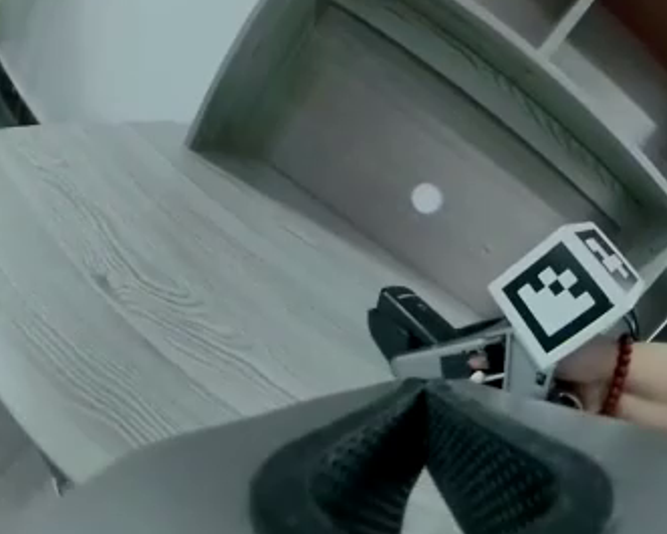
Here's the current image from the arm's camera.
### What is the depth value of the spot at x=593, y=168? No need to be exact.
Somewhere near 33 centimetres.

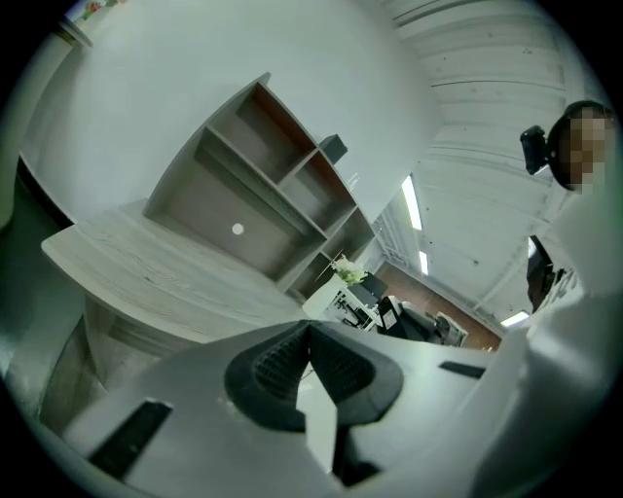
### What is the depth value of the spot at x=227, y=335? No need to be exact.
Somewhere near 27 centimetres.

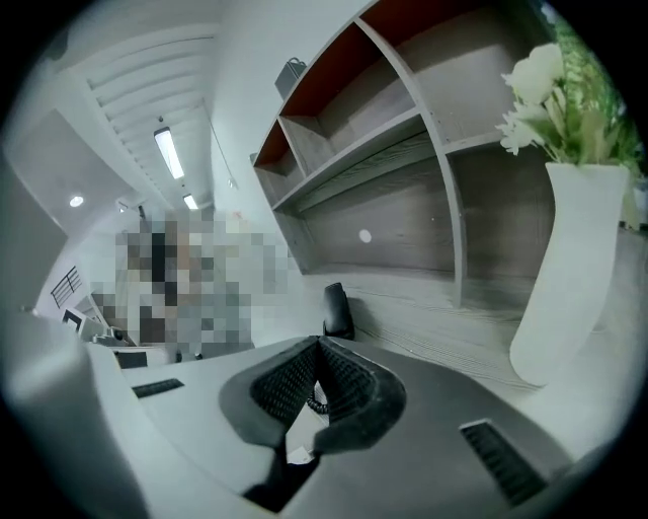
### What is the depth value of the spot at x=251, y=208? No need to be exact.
Somewhere near 128 centimetres.

